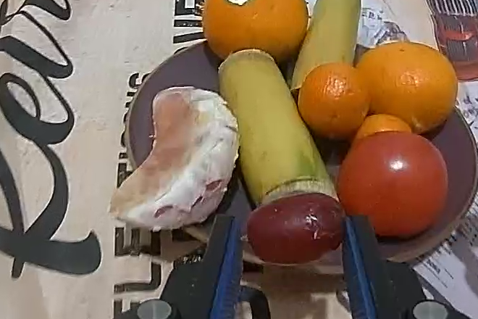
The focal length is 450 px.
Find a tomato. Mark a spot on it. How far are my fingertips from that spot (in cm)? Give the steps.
Where the fingertips would meet: at (294, 230), depth ≈ 13.1 cm
Tomato: at (392, 175), depth ≈ 18.1 cm
Ahead = object depth − fingertip depth = 18.1 − 13.1 = 5.0 cm
Right of the fingertips ≈ 4.1 cm
Down from the fingertips ≈ -1.0 cm
Total distance = √(ahead² + right² + down²) = √(5.0² + 4.1² + (-1.0)²) = 6.5 cm
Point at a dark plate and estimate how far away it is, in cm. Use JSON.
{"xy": [191, 67], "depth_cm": 27.2}
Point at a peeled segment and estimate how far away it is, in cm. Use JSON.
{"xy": [179, 185], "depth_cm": 16.8}
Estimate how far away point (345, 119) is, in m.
0.218
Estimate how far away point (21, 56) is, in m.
0.250
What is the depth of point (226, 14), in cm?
25.7
